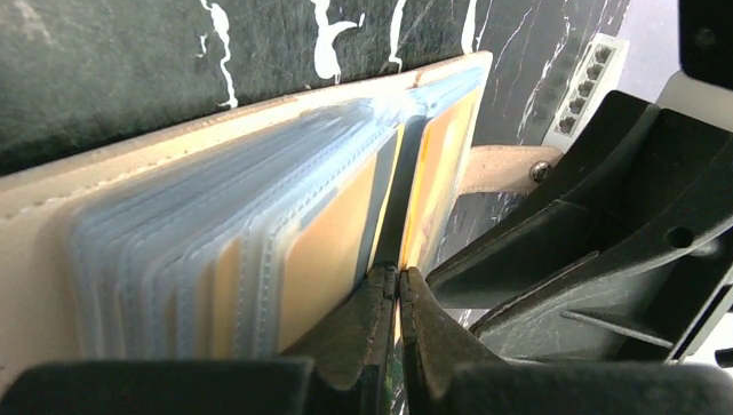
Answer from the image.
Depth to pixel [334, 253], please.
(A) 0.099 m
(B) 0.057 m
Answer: (A)
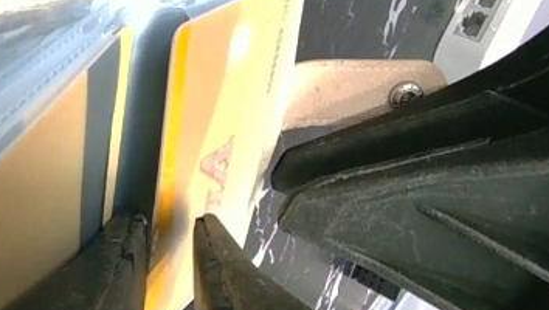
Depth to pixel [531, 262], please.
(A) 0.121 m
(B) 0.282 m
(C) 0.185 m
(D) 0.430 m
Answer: (C)
